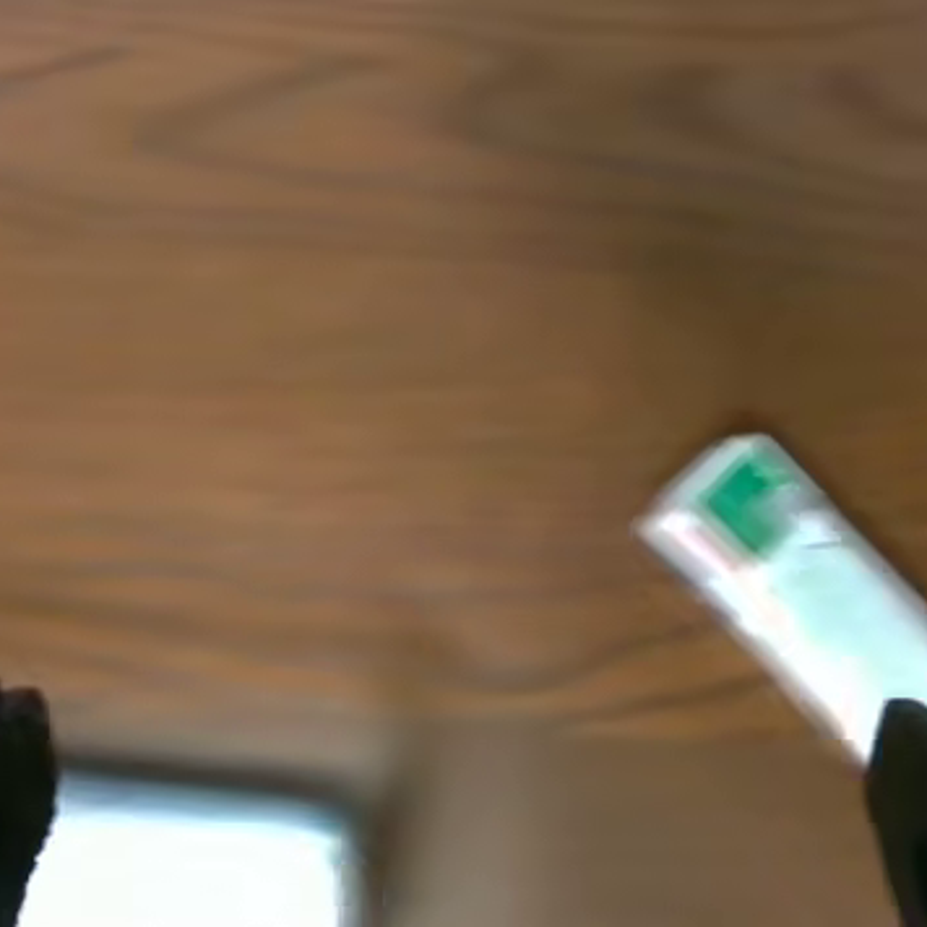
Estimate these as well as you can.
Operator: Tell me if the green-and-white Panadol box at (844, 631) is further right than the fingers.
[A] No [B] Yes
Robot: B
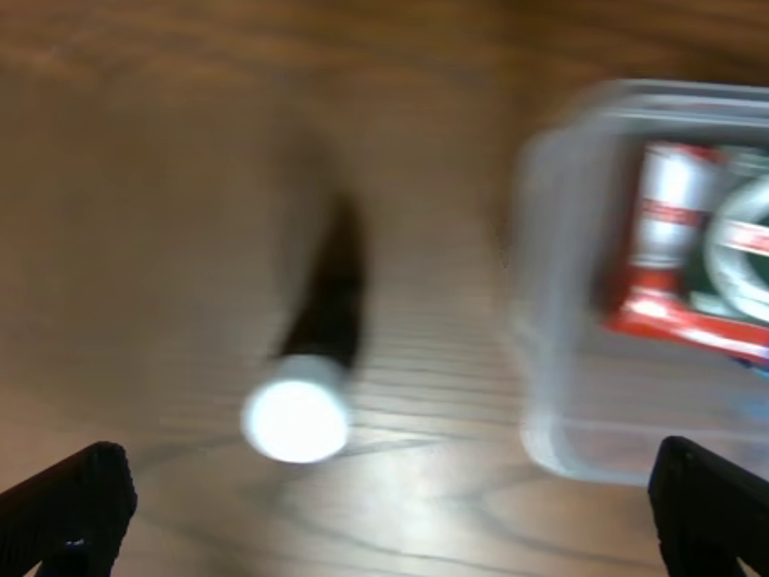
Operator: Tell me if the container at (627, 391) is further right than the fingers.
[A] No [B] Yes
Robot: B
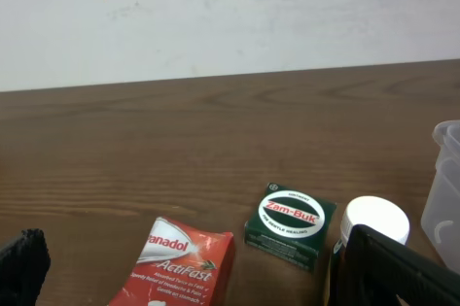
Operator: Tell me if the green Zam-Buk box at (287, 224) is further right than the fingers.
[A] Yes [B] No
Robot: A
